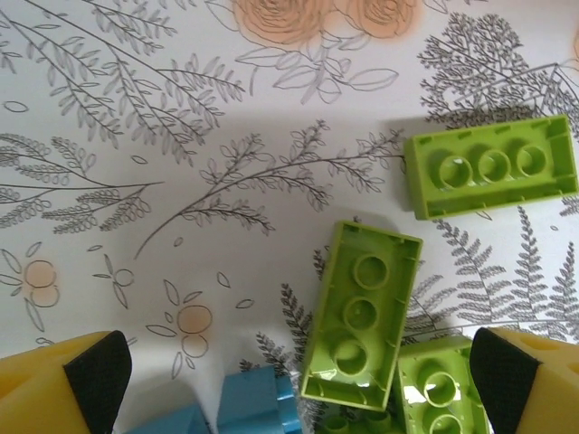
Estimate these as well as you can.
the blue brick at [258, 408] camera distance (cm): 10.6
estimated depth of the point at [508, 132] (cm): 13.7
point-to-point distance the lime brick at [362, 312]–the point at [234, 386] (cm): 5.3
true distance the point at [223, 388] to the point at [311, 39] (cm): 13.6
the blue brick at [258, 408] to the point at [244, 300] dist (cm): 4.0
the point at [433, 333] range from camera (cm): 14.2
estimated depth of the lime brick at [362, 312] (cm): 12.9
